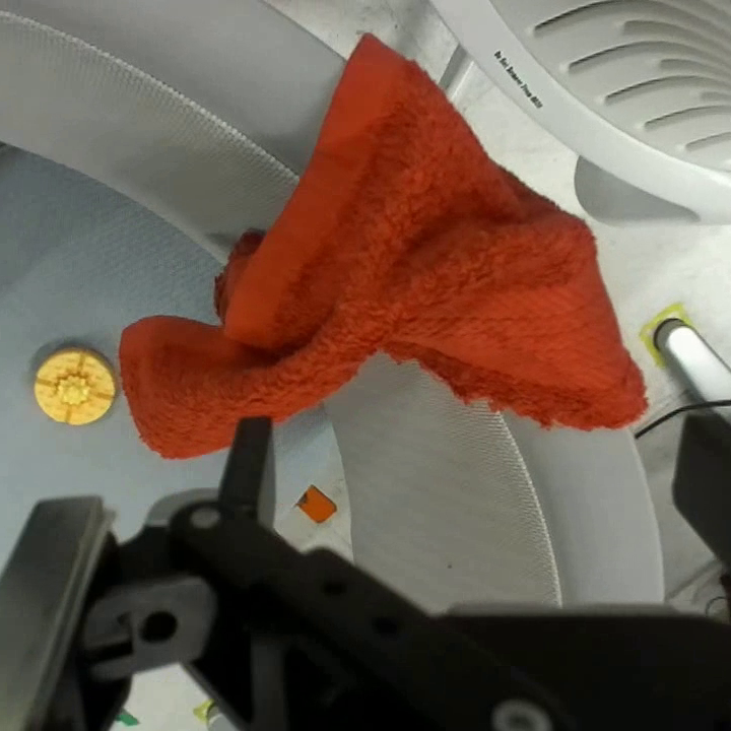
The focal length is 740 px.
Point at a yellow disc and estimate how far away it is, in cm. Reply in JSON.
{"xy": [75, 389], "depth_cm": 68.3}
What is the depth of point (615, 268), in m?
1.206
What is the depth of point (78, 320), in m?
0.686
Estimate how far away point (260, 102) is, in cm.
25.7
